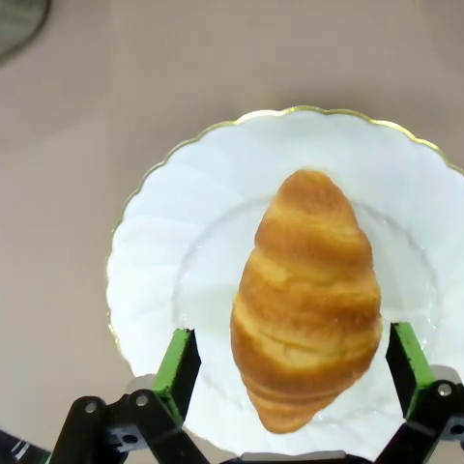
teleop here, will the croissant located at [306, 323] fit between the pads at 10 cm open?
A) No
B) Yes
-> B
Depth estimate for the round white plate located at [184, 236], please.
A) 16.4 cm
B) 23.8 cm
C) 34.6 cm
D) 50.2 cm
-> A
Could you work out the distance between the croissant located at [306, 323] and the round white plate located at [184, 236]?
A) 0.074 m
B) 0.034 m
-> A
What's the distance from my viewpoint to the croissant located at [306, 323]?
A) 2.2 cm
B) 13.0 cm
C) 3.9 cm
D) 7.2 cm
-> B
